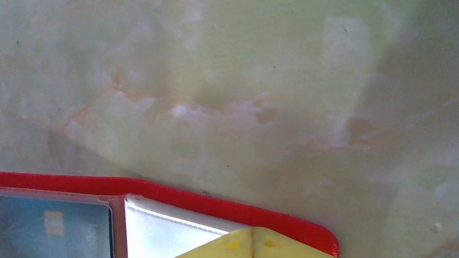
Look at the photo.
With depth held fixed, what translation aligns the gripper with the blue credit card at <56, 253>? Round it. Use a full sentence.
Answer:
To aim the arm at the blue credit card at <56, 253>, jog it 0.09 m to the left and 0.03 m down.
